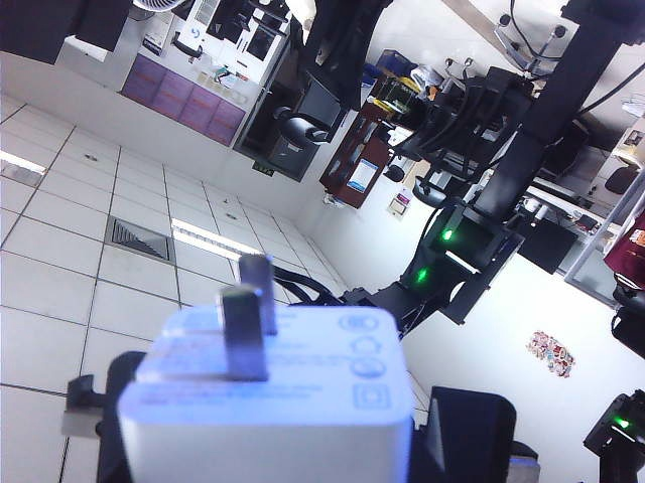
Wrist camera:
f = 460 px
between point <105, 171> and point <592, 179> which is further from camera
point <105, 171>
between point <12, 343> and point <495, 128> which is further from camera
point <495, 128>
between point <503, 353> and point <404, 415> which is further from camera
point <503, 353>
How far does point <351, 229> lie from the point of view of this shot, in feet? Round it.
~19 feet
Q: distance between point <12, 343> and point <105, 171>, in feet? Round it.
~10 feet
